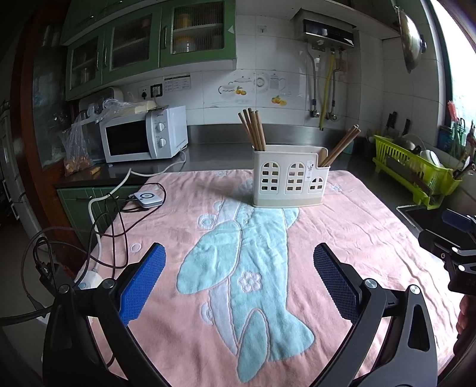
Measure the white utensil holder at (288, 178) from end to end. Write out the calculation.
Real size: about 15.7 cm
Edge pixels: (290, 207), (291, 145)
Size in the image = sqrt((291 - 290)^2 + (207 - 145)^2) = 62 px
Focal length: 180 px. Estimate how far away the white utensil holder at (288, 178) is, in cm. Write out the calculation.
Distance = focal length * real size / size in the image = 180 * 15.7 / 62 = 45.6 cm
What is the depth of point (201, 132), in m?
1.123
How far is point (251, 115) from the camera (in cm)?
32.9
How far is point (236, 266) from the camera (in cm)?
29.9
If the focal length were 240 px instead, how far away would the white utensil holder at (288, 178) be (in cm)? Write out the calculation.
Distance = focal length * real size / size in the image = 240 * 15.7 / 62 = 60.8 cm
